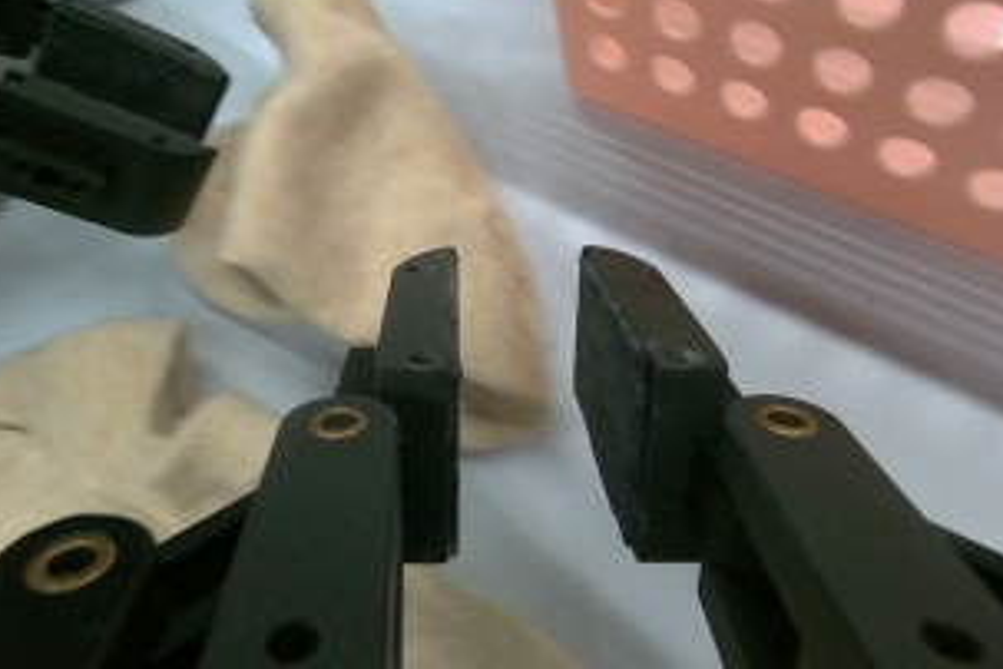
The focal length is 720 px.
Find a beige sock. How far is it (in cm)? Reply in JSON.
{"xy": [349, 187], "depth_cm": 14.2}
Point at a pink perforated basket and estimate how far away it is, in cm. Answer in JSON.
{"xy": [888, 31], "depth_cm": 10.8}
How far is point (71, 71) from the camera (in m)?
0.162
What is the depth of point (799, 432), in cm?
6.8
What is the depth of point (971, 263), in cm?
13.8
